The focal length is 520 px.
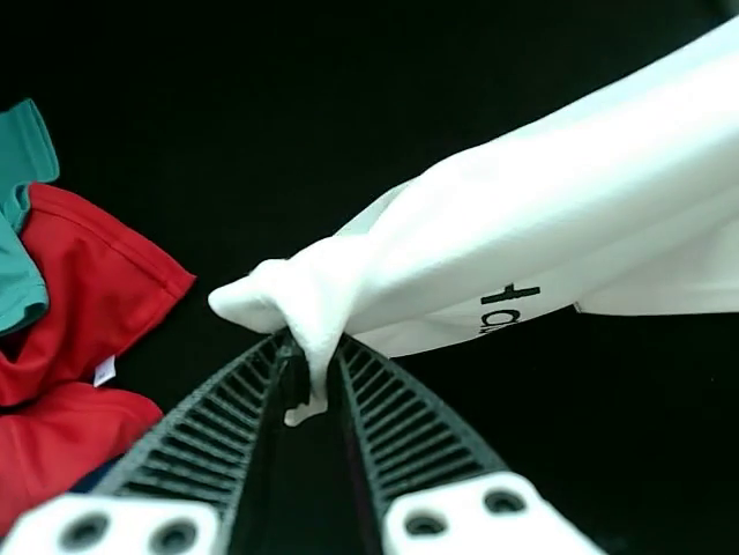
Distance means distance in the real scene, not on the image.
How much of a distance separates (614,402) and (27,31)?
46.2 centimetres

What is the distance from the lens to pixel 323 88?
1.115ft

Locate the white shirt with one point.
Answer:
(485, 248)

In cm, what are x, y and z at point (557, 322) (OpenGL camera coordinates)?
(10.9, -2.8, -28.6)

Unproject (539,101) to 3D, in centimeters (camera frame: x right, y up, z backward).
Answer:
(11.0, 10.1, -31.6)

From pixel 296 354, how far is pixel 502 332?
19.3 centimetres

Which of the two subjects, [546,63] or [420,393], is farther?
[546,63]

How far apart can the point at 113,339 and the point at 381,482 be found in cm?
27.0

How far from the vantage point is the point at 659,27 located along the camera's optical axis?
1.034ft

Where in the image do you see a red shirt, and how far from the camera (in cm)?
[81, 313], 29.9 cm

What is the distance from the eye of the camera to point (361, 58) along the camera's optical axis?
340 mm

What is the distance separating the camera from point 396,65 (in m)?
0.34

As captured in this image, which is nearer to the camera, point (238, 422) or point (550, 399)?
point (238, 422)

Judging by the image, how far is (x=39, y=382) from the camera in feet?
0.92

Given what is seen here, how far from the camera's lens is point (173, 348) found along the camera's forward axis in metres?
0.32

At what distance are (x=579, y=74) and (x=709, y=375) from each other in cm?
18.3

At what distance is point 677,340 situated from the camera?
27.5 centimetres

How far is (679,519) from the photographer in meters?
0.26
